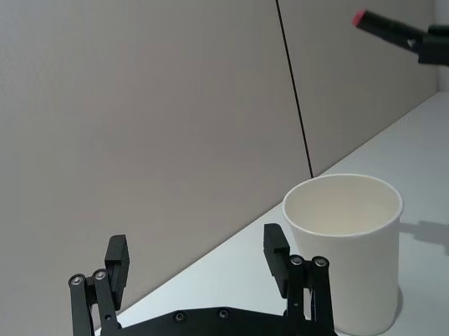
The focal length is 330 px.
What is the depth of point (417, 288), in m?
0.291
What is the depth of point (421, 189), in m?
0.419
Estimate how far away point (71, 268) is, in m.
0.336
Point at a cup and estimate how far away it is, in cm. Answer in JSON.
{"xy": [342, 216], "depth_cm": 29.2}
